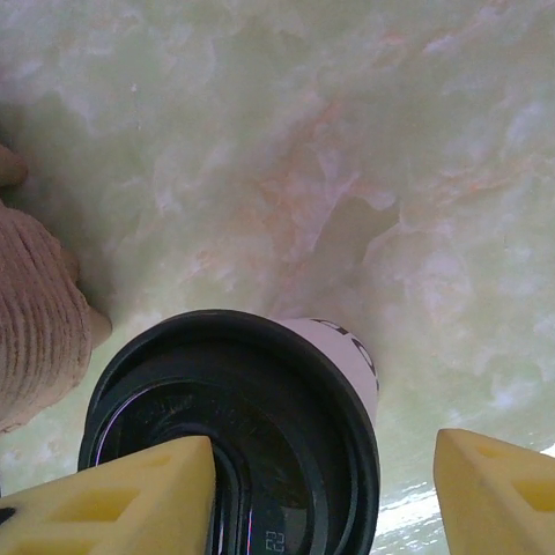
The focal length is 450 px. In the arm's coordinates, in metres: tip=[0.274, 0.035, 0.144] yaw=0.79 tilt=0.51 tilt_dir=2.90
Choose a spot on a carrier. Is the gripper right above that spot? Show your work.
Carrier: at (0, 313)
Going straight down, the gripper lands at: (344, 426)
Error right in the picture ~ -0.140 m
Error up in the picture ~ 0.026 m
Picture right, in the arm's axes = (cos(yaw), sin(yaw)) = (cos(0.79), sin(0.79)) = (0.704, 0.710)
Picture up, in the arm's axes = (-sin(yaw), cos(yaw)) = (-0.710, 0.704)
Move = error right * picture right + error up * picture up = -0.140 * (0.704, 0.710) + 0.026 * (-0.710, 0.704) = (-0.117, -0.081) m
Goal = tip + move = (0.274, 0.035) + (-0.117, -0.081) = (0.157, -0.046) m
Distance to move = sqrt((-0.117)**2 + (-0.081)**2) = 0.142 m
Lined up (within 0.02 m)? 0.142 >= 0.02, so no
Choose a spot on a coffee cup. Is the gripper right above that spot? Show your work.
Coffee cup: at (231, 428)
Going straight down, the gripper lands at: (344, 426)
Error right in the picture ~ -0.025 m
Error up in the picture ~ 0.002 m
Picture right, in the arm's axes = (cos(yaw), sin(yaw)) = (cos(0.79), sin(0.79)) = (0.704, 0.710)
Picture up, in the arm's axes = (-sin(yaw), cos(yaw)) = (-0.710, 0.704)
Move = error right * picture right + error up * picture up = -0.025 * (0.704, 0.710) + 0.002 * (-0.710, 0.704) = (-0.019, -0.016) m
Goal = tip + move = (0.274, 0.035) + (-0.019, -0.016) = (0.255, 0.019) m
Distance to move = sqrt((-0.019)**2 + (-0.016)**2) = 0.025 m
Lined up (within 0.02 m)? 0.025 >= 0.02, so no
